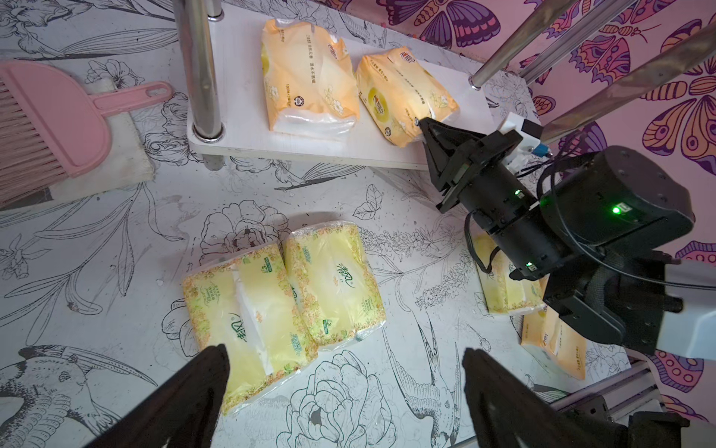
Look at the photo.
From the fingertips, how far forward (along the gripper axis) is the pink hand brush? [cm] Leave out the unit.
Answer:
19.7
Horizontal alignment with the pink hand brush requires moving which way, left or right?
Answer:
left
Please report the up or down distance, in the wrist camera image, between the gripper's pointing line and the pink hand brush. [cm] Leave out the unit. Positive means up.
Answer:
4.2
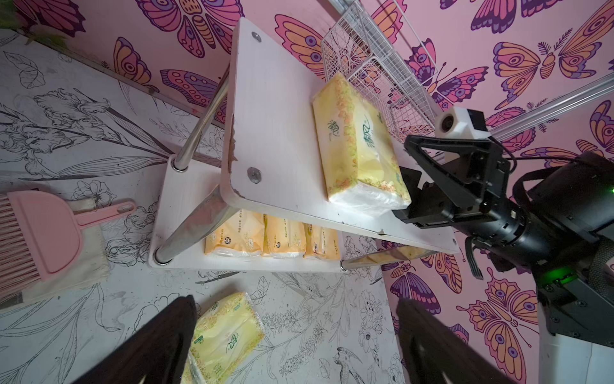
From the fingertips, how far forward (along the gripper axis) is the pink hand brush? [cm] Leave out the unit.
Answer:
17.5
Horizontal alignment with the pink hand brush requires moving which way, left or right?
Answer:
left
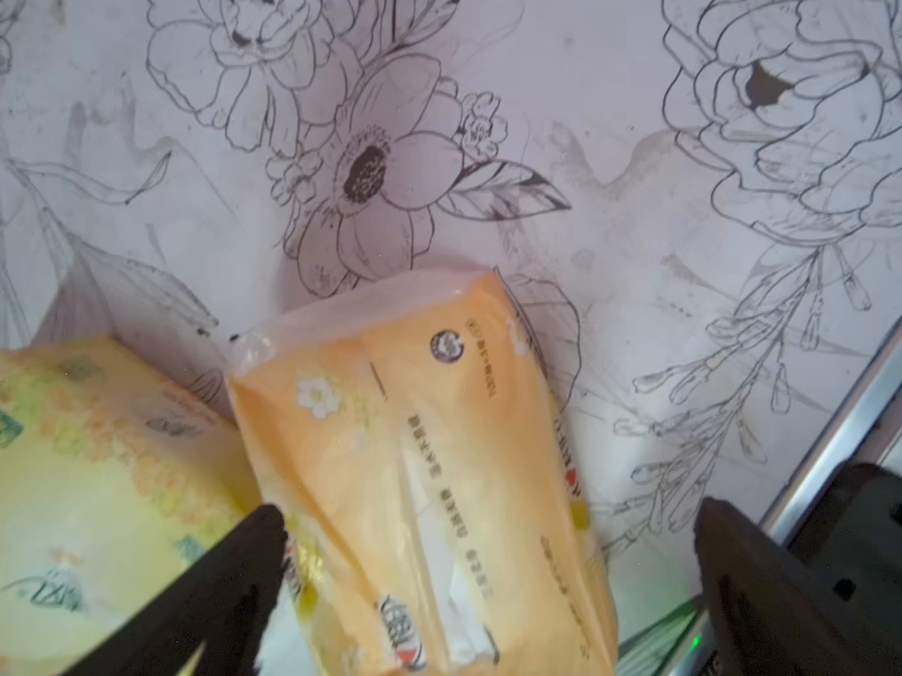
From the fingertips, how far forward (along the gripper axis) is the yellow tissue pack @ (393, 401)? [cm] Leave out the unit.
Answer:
4.7
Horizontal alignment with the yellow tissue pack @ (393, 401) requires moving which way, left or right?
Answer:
left
